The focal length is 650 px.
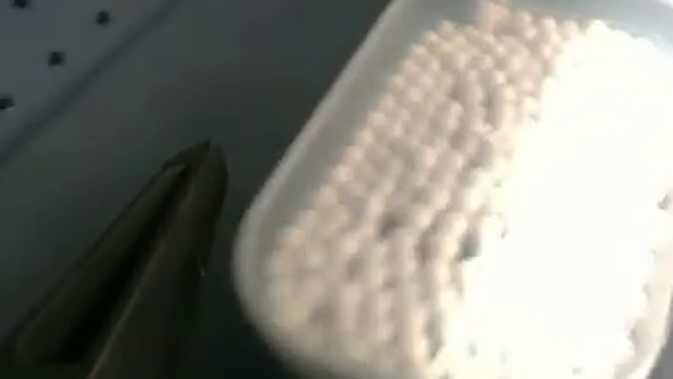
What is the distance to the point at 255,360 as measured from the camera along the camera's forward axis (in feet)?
0.580

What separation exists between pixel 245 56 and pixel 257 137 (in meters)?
0.046

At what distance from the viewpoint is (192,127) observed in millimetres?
234

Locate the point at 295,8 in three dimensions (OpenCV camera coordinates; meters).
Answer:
(-0.016, -0.073, 0.267)

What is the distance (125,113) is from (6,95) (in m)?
0.037

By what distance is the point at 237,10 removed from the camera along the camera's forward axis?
0.276 metres

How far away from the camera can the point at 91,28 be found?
0.842ft

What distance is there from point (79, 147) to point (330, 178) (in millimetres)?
168

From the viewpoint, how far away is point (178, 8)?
284mm

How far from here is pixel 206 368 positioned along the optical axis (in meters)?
0.178

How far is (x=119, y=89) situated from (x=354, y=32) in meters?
0.091

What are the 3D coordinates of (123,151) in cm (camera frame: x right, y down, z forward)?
(-7.2, -1.3, 23.6)

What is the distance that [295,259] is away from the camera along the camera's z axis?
9.2 centimetres

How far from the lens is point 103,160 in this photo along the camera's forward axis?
236 millimetres
